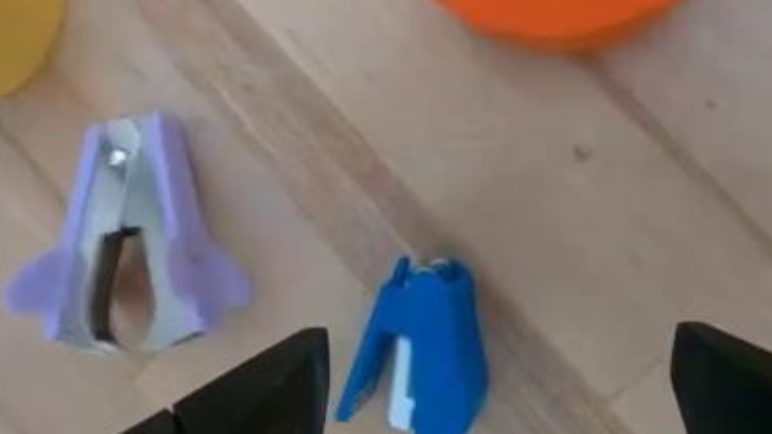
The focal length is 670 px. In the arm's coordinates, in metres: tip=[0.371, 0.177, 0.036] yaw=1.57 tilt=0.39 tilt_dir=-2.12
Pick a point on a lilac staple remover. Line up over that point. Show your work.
Lilac staple remover: at (134, 191)
Going straight down, the gripper lands at: (534, 304)
Gap right in the image ≈ -0.089 m
Gap up in the image ≈ 0.022 m
Image right, in the arm's axes = (cos(yaw), sin(yaw)) = (cos(1.57), sin(1.57)) = (0.001, 1.000)
Image up, in the arm's axes = (-sin(yaw), cos(yaw)) = (-1.000, 0.001)
Move = gap right · image right + gap up · image up = -0.089 · (0.001, 1.000) + 0.022 · (-1.000, 0.001) = (-0.022, -0.089) m
Target = tip + move = (0.371, 0.177) + (-0.022, -0.089) = (0.349, 0.088) m
Length of the move = √((-0.022)² + (-0.089)²) = 0.092 m
Lined up to begin with (within 0.02 m)? 0.092 ≥ 0.02, so no
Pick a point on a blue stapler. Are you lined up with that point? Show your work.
Blue stapler: at (424, 328)
Going straight down, the gripper lands at: (534, 304)
Gap right in the image ≈ -0.018 m
Gap up in the image ≈ -0.002 m
Image right, in the arm's axes = (cos(yaw), sin(yaw)) = (cos(1.57), sin(1.57)) = (0.001, 1.000)
Image up, in the arm's axes = (-sin(yaw), cos(yaw)) = (-1.000, 0.001)
Move = gap right · image right + gap up · image up = -0.018 · (0.001, 1.000) + (-0.002) · (-1.000, 0.001) = (0.002, -0.018) m
Target = tip + move = (0.371, 0.177) + (0.002, -0.018) = (0.373, 0.159) m
Length of the move = √(0.002² + (-0.018)²) = 0.018 m
Lined up (within 0.02 m)? 0.018 < 0.02, so yes
